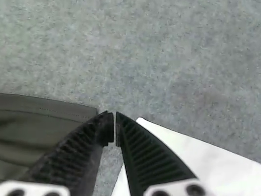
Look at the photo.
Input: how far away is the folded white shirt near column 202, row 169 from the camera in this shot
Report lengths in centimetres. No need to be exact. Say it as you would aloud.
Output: Twenty-four centimetres
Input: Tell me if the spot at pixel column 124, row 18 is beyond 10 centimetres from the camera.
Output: Yes
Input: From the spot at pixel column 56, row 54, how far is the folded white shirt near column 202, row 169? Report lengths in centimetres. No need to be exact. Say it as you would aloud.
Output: Twenty centimetres
